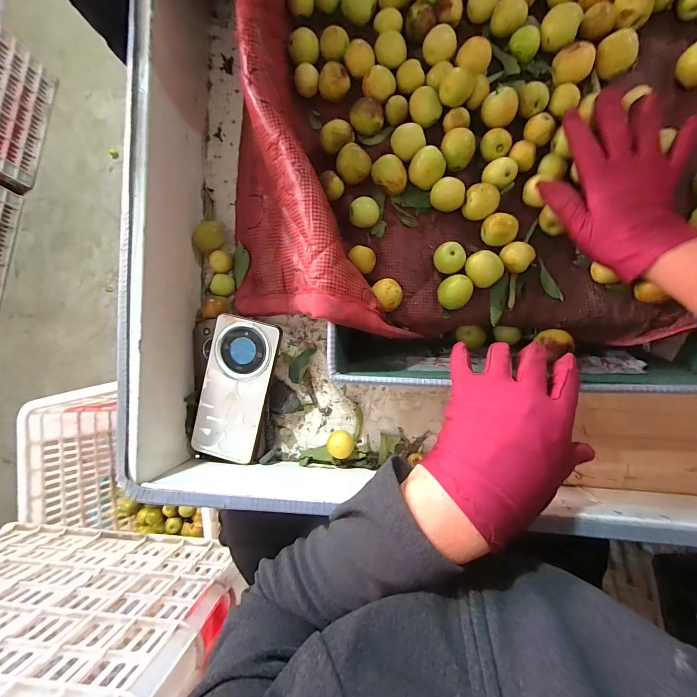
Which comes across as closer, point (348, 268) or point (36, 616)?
point (348, 268)

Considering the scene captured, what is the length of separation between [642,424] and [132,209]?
0.563 meters

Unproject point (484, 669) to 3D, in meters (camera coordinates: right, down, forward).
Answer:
(0.076, 0.179, 0.181)

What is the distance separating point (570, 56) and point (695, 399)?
0.385m

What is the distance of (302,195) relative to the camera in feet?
1.018

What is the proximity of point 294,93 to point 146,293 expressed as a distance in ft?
0.923

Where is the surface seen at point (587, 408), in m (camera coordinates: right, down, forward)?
(0.268, 0.067, 0.364)

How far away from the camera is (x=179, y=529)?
2.479ft

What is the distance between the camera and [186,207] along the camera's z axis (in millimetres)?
386

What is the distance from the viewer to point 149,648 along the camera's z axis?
0.320 metres

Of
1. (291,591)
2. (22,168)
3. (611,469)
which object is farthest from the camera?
(22,168)

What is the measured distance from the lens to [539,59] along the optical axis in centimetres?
36.1

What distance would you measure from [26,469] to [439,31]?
89.9cm

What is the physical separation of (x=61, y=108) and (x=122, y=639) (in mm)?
1897

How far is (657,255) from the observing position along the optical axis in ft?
0.889

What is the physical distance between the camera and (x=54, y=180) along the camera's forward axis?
4.414 feet

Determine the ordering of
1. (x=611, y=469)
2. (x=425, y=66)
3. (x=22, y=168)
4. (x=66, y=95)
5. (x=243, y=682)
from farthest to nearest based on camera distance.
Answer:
(x=66, y=95) → (x=22, y=168) → (x=425, y=66) → (x=611, y=469) → (x=243, y=682)

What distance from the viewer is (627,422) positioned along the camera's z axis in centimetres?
34.7

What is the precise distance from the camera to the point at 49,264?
4.616ft

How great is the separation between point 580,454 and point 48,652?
0.517m

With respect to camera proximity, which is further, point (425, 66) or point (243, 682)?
point (425, 66)

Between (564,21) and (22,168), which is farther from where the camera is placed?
(22,168)

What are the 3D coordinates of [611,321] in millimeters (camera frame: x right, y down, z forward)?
(285, -30, 352)
